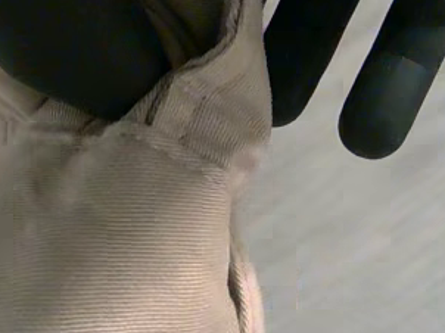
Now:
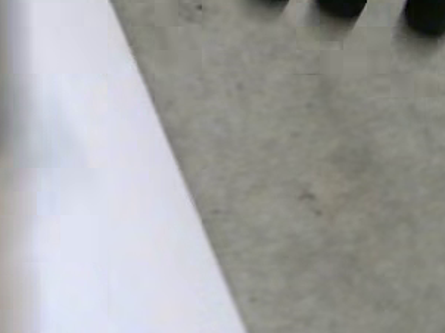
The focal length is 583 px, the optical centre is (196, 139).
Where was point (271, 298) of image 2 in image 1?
out of view
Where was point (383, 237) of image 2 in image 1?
out of view
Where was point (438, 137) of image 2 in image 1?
out of view
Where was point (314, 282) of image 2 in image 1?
out of view
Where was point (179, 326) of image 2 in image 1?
out of view
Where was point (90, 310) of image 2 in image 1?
out of view
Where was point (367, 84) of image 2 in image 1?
out of view
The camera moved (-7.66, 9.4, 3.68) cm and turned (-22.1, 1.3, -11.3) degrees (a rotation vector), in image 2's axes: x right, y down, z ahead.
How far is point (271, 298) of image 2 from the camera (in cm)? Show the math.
In image 1: out of view, so can't triangulate
Estimated depth ~ 57.1 cm
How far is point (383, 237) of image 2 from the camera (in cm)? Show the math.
In image 1: out of view, so can't triangulate
Estimated depth ~ 53.4 cm
